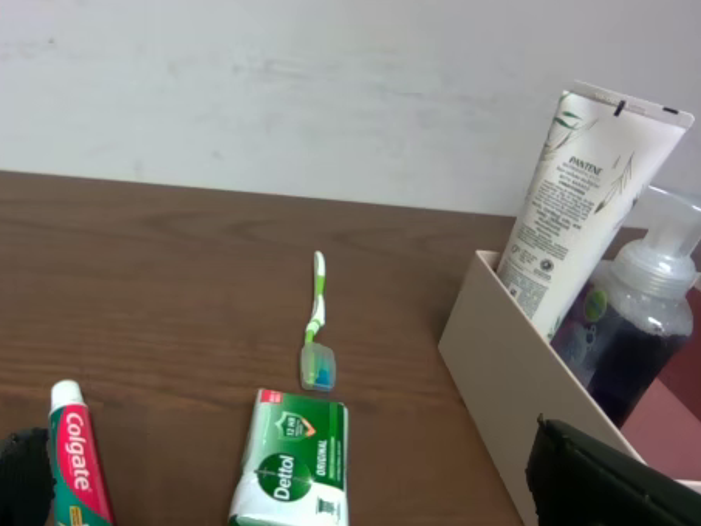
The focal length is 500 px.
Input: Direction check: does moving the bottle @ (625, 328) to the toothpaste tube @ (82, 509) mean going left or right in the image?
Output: left
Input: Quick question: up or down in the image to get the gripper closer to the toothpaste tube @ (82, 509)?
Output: down
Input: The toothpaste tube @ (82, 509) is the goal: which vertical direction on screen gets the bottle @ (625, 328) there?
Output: down
